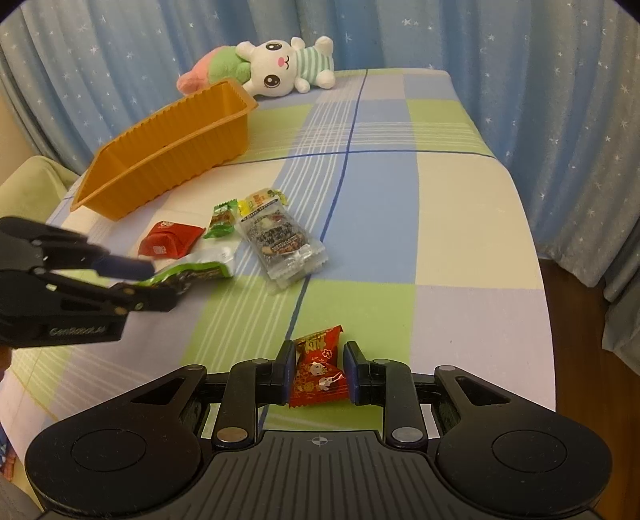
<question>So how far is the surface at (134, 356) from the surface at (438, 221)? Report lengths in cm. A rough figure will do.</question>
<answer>27cm</answer>
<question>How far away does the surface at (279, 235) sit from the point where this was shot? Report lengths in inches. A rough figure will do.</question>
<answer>9in</answer>
